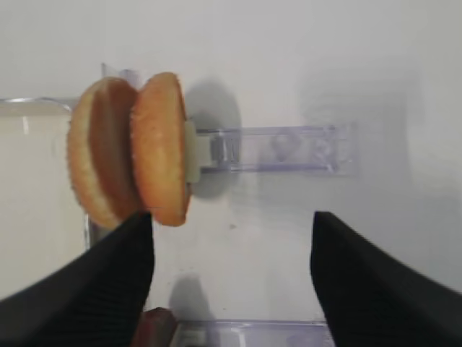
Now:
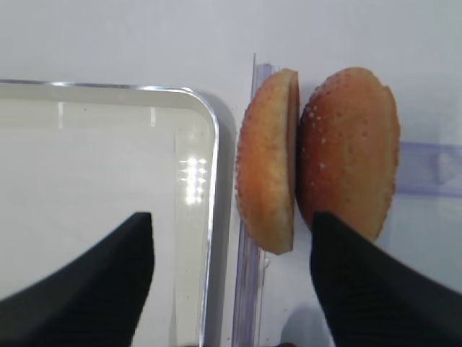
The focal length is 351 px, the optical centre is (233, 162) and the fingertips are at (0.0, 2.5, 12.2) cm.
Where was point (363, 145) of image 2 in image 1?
[153, 138]
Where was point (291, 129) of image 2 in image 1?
[106, 127]
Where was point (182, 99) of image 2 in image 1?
[49, 107]
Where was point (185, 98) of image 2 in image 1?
[52, 106]
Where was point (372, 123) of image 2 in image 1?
[158, 119]
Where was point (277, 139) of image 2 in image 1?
[81, 139]
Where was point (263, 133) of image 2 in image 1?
[73, 134]
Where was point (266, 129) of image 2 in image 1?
[75, 131]
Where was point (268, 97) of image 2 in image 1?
[80, 103]
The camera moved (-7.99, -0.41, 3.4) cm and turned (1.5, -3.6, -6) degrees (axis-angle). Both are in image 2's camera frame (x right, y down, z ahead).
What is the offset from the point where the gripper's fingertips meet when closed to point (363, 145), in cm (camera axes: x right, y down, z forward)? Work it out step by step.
Match in image 1: (153, 138)
Lens distortion: small
Corrected for the turn = (153, 138) rotated by (-1.5, 3.6, 6) degrees = (178, 140)
Parallax in x = 178 - 363 = -185 px
Pixels from centre = 178 - 233 = -55 px
Depth = (focal length * move right - pixels from centre * move ahead) / parallax = (351 * (-7.99) - (-55) * 3.4) / (-185) = (-2804.49 - (-187)) / (-185) = -2617.49 / (-185) = 14.1 cm
Right of the camera = (x - centre x) * depth / focal length = (363 - 233) * 14.1 / 351 = 5.2 cm
Down from the camera = (y - centre y) * depth / focal length = (145 - 162) * 14.1 / 351 = -0.7 cm
Offset = (right, down, depth) - fingertips = (5.2, -0.7, 14.1) - (0.0, 2.5, 12.2) = (5.2, -3.2, 1.9) cm
Between the fingers? no
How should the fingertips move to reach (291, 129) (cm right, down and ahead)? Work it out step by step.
Match in image 1: (106, 127)
Lens distortion: small
Corrected for the turn = (106, 127) rotated by (-1.5, 3.6, 6) degrees = (134, 125)
Parallax in x = 134 - 291 = -157 px
Pixels from centre = 134 - 233 = -99 px
Depth = (focal length * move right - pixels from centre * move ahead) / parallax = (351 * (-7.99) - (-99) * 3.4) / (-157) = (-2804.49 - (-336.6)) / (-157) = -2467.89 / (-157) = 15.7 cm
Right of the camera = (x - centre x) * depth / focal length = (291 - 233) * 15.7 / 351 = 2.6 cm
Down from the camera = (y - centre y) * depth / focal length = (129 - 162) * 15.7 / 351 = -1.5 cm
Offset = (right, down, depth) - fingertips = (2.6, -1.5, 15.7) - (0.0, 2.5, 12.2) = (2.6, -4.0, 3.5) cm
Between the fingers? no
